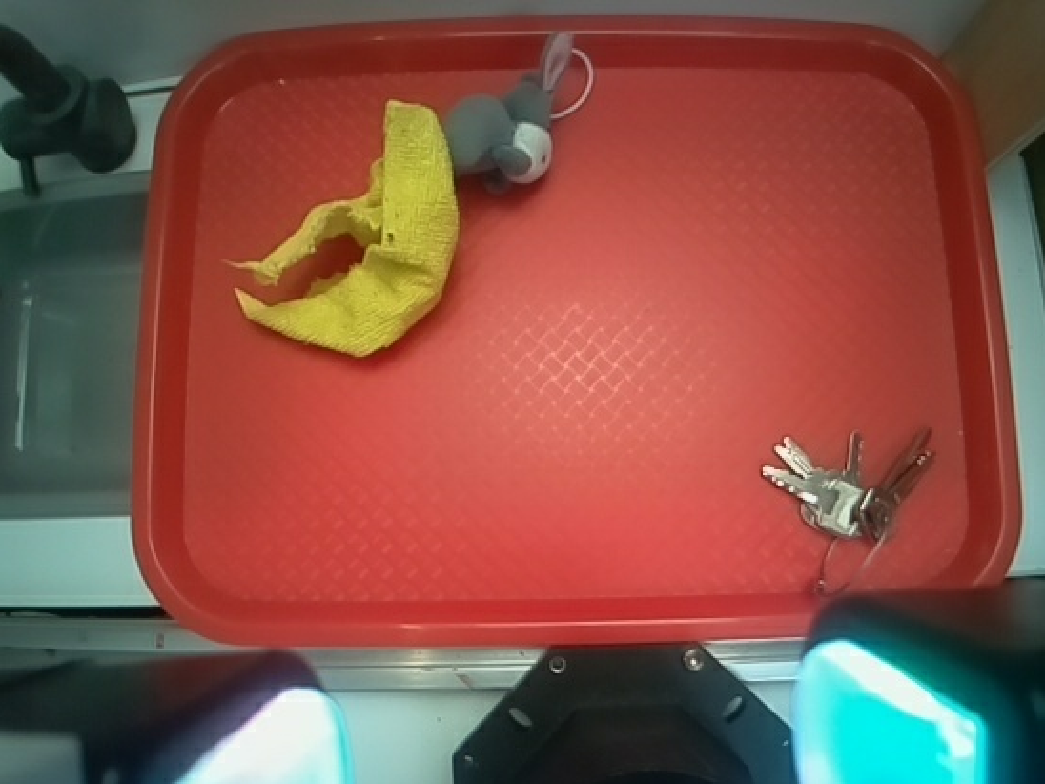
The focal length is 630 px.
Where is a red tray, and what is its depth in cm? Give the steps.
Pixel: (569, 594)
Endpoints: (142, 335), (1002, 328)
Size in pixels = √((1002 − 142)² + (335 − 328)²) = 860 px
Real size ≈ 40.7 cm
Depth = focal length × real size / size in pixels = 630 × 40.7 / 860 = 29.8 cm
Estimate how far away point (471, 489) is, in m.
0.294
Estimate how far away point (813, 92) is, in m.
0.315
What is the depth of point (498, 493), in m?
0.294
